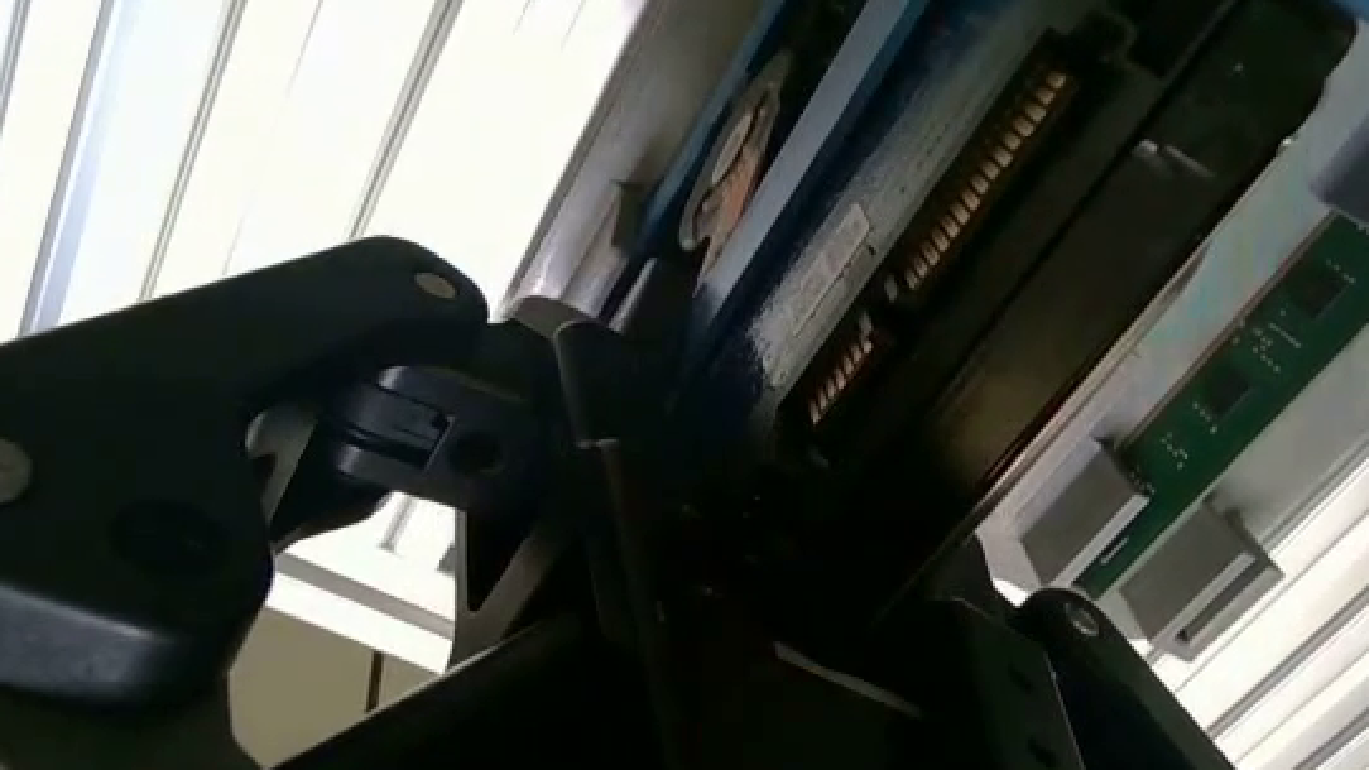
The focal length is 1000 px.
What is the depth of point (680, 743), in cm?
6.9
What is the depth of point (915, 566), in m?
0.10
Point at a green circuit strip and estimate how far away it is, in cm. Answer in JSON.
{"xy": [1345, 278], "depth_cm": 21.9}
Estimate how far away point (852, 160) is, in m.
0.11
